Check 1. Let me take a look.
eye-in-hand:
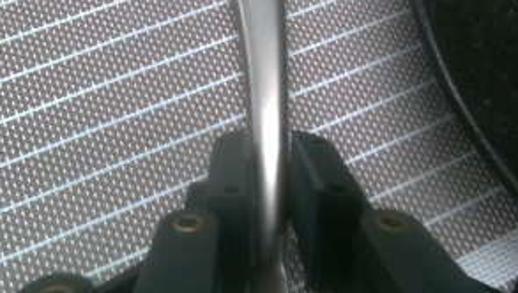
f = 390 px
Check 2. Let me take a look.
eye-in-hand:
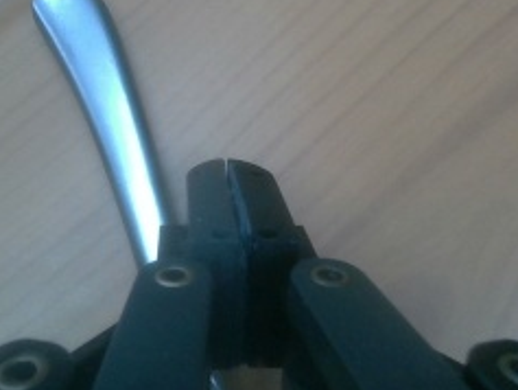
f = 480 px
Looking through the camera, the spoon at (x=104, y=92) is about 11.4 centimetres away.
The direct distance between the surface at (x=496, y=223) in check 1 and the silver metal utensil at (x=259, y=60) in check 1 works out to 8.4 centimetres.
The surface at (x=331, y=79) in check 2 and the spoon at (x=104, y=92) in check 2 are 5.9 centimetres apart.
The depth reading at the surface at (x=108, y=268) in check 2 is 10.9 centimetres.
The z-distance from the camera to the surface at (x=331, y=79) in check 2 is 12.8 centimetres.
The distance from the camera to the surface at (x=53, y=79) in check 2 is 11.6 centimetres.
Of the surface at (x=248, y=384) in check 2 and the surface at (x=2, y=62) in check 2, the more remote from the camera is the surface at (x=2, y=62) in check 2.
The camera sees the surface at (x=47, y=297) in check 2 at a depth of 10.5 centimetres.
